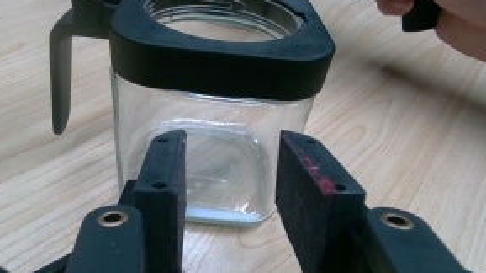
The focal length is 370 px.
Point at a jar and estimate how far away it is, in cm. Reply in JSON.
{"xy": [219, 64], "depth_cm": 10.7}
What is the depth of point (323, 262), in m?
0.077
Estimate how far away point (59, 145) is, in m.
0.190
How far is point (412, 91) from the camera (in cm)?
27.0
